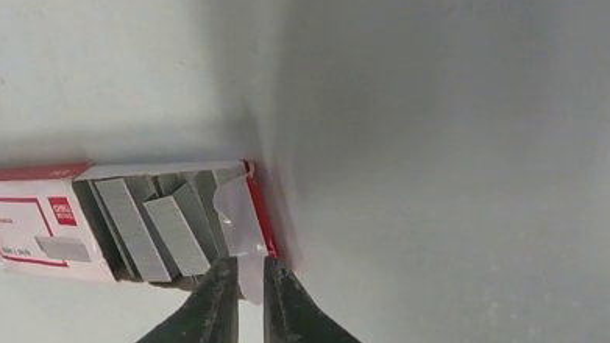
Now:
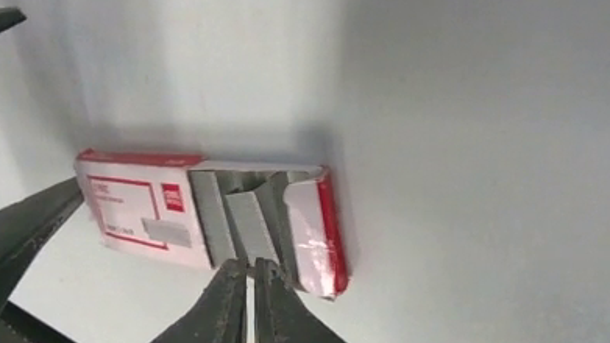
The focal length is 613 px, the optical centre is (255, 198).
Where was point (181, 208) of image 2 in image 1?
[73, 221]
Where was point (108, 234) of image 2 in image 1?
[5, 257]
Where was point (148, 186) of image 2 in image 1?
[35, 202]
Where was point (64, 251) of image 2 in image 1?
out of view
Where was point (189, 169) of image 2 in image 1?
[78, 178]
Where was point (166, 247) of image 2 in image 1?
[65, 264]
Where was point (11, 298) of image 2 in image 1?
out of view
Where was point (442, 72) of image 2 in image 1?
[333, 48]
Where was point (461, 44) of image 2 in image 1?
[349, 15]
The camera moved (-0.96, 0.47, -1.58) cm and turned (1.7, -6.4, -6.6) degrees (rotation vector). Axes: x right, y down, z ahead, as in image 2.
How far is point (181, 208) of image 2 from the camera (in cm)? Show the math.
In image 1: (73, 221)
Lens distortion: small
With the camera's turn undone = (73, 221) rotated by (-1.7, 6.4, 6.6) degrees = (143, 222)
Shift in x = 143 - 181 = -38 px
Pixels from centre = 143 - 255 = -112 px
Depth = (focal length * move right - pixels from centre * move ahead) / shift = (613 * (-0.96) - (-112) * (-1.58)) / (-38) = (-588.48 - 176.96) / (-38) = -765.44 / (-38) = 20.1 cm
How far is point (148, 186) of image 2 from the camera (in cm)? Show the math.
In image 1: (35, 202)
Lens distortion: small
With the camera's turn undone = (35, 202) rotated by (-1.7, 6.4, 6.6) degrees = (109, 199)
Shift in x = 109 - 148 = -39 px
Pixels from centre = 109 - 255 = -146 px
Depth = (focal length * move right - pixels from centre * move ahead) / shift = (613 * (-0.96) - (-146) * (-1.58)) / (-39) = (-588.48 - 230.68) / (-39) = -819.16 / (-39) = 21.0 cm
